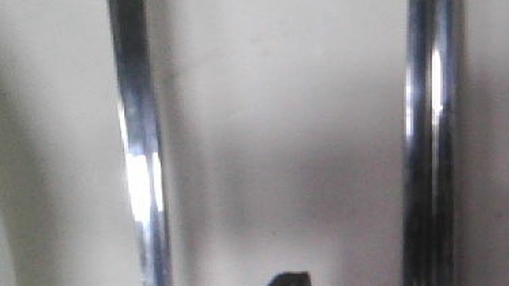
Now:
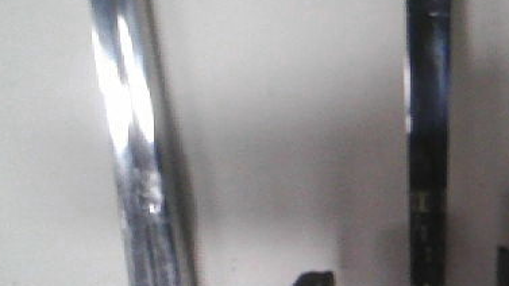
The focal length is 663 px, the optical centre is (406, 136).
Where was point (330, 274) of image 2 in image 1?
on the gripper
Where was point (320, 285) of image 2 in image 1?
on the gripper
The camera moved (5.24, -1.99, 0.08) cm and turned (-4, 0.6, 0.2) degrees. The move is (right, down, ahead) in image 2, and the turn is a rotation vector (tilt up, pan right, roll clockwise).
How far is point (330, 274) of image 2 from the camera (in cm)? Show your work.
Same point in image 1: it moves with the camera, so can't triangulate
Depth ≈ 10.9 cm
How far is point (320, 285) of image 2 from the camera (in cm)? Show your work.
Same point in image 1: it moves with the camera, so can't triangulate
Depth ≈ 10.5 cm
